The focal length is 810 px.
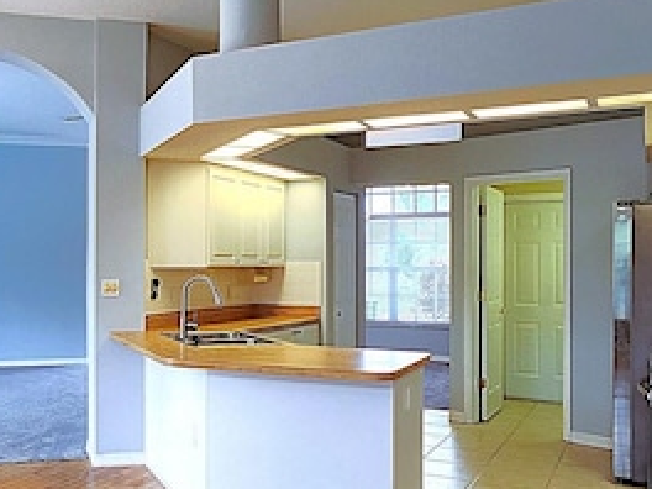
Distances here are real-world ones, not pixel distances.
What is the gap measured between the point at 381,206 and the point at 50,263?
182 inches

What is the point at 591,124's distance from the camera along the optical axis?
22.9 feet

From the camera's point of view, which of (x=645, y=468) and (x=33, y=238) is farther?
(x=33, y=238)

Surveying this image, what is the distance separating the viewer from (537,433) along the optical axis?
7.00 m

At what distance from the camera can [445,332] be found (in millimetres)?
10943

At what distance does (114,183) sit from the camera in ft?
17.4

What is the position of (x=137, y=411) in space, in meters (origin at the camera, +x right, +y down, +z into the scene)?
(-1.29, 1.14, 5.35)

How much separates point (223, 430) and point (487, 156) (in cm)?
414

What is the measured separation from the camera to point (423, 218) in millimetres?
11436

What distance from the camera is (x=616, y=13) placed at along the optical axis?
11.2ft

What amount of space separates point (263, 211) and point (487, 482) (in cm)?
289

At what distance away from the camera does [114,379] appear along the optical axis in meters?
5.29

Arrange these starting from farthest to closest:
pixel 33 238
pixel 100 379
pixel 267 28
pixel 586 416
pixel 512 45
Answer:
pixel 33 238 → pixel 586 416 → pixel 100 379 → pixel 267 28 → pixel 512 45

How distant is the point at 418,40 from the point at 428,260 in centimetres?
775

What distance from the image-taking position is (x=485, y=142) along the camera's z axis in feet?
24.3

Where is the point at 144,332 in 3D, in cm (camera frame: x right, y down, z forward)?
(-124, 60, 536)

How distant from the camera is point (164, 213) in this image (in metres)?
5.71

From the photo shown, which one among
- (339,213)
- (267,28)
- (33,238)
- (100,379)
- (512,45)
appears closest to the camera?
(512,45)

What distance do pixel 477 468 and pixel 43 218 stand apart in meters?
6.65

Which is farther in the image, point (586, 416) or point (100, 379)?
point (586, 416)

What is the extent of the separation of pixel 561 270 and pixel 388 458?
5.51 metres

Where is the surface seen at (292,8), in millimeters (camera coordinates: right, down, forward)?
(-242, -1482, 5243)

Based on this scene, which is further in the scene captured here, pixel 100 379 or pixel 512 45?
pixel 100 379
